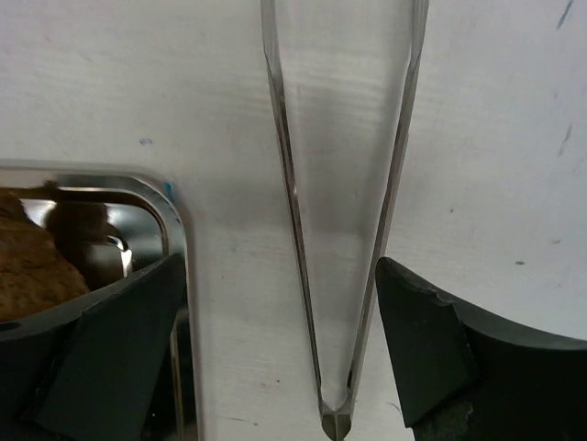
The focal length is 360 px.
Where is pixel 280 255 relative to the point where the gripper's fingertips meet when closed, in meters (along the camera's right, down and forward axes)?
(-0.002, 0.001, 0.067)

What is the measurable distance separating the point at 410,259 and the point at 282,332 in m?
0.092

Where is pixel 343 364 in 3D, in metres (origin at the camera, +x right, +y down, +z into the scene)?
(0.033, 0.090, 0.234)

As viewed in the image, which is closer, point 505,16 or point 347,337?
point 505,16

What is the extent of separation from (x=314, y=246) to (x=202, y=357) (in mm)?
110

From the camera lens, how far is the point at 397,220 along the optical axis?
0.205 metres

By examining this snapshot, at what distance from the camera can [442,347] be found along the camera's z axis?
0.086 meters

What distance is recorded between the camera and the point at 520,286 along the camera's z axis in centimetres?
21.0

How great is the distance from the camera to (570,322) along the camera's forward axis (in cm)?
21.3

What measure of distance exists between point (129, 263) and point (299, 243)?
106mm

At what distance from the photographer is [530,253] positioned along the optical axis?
8.03 inches

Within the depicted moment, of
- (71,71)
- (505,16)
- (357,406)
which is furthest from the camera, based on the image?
(357,406)

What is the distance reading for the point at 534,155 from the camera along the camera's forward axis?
7.44 inches

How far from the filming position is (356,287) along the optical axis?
21.8 cm

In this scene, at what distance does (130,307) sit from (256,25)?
149mm

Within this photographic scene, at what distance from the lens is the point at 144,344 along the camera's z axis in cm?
11.4

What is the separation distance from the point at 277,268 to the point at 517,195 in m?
0.141

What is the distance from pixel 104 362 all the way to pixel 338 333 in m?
0.161

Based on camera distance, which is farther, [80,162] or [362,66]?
[80,162]

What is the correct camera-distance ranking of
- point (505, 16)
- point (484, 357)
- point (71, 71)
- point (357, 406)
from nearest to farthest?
point (484, 357)
point (505, 16)
point (71, 71)
point (357, 406)

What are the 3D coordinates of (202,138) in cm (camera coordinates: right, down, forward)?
(-5.1, -4.9, 19.9)

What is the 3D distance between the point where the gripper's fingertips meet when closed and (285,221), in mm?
63

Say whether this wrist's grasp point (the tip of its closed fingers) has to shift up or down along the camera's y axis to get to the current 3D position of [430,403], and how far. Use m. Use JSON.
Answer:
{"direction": "down", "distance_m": 0.030}

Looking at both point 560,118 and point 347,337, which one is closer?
point 560,118

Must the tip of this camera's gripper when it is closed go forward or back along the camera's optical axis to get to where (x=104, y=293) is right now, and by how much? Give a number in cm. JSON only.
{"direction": "back", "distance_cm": 4.8}

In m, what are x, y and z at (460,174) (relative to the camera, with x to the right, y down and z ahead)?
(0.091, -0.028, 0.195)

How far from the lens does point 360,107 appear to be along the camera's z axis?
18.9cm
